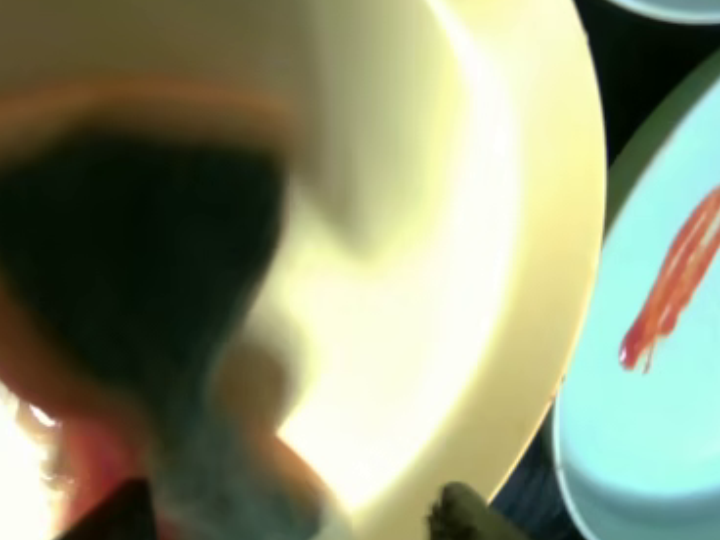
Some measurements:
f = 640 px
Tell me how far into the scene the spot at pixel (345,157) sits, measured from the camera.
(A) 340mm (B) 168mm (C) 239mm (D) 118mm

D

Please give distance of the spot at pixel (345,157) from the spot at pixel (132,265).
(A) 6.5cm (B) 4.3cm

B

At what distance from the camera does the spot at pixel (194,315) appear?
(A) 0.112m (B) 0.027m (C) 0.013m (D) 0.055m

A

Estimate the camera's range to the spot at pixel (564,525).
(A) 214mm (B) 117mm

A

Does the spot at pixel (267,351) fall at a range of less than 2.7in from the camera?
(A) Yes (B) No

B

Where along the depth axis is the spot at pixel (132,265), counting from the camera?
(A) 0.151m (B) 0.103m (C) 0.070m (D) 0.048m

B

